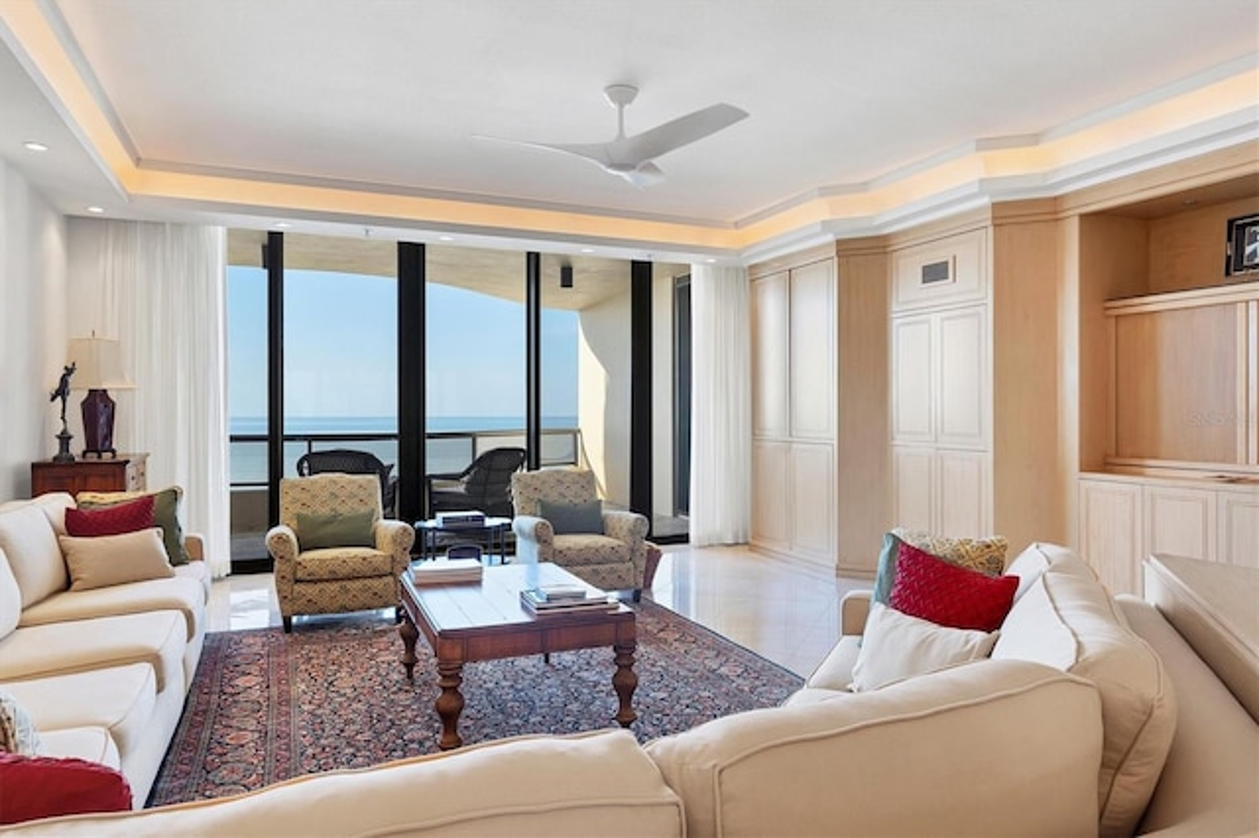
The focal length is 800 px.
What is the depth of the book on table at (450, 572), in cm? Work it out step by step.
Edge pixels: (408, 573), (483, 568)
Actual span ≈ 36.2 cm
Span in the image = √((483 − 408)² + (573 − 568)²) = 75 px
Depth = focal length × actual span / span in the image = 800 × 36.2 / 75 = 386.1 cm
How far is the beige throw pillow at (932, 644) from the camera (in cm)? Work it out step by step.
Edge pixels: (860, 644), (995, 644)
Actual span ≈ 34.4 cm
Span in the image = 995 − 860 = 135 px
Depth = focal length × actual span / span in the image = 800 × 34.4 / 135 = 203.9 cm
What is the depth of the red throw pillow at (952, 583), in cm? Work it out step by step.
Edge pixels: (894, 575), (1009, 611)
Actual span ≈ 34.1 cm
Span in the image = √((1009 − 894)² + (611 − 575)²) = 121 px
Depth = focal length × actual span / span in the image = 800 × 34.1 / 121 = 225.5 cm
